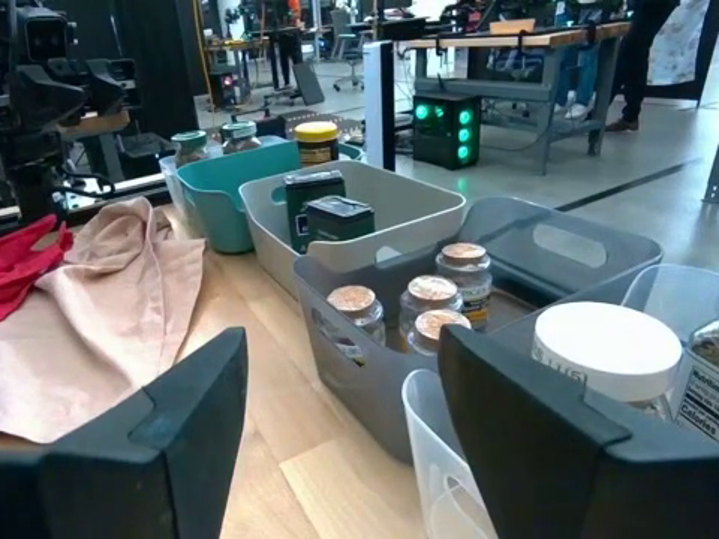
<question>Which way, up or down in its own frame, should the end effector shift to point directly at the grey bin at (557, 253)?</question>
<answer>Down</answer>
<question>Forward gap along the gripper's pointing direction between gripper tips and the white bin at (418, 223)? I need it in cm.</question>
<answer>26.0 cm</answer>
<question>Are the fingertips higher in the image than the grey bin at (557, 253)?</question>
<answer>No</answer>
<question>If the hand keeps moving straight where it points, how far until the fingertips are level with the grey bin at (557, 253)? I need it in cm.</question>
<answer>23.6 cm</answer>
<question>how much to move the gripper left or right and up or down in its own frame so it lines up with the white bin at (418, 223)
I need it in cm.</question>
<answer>Right 8.1 cm, down 4.1 cm</answer>
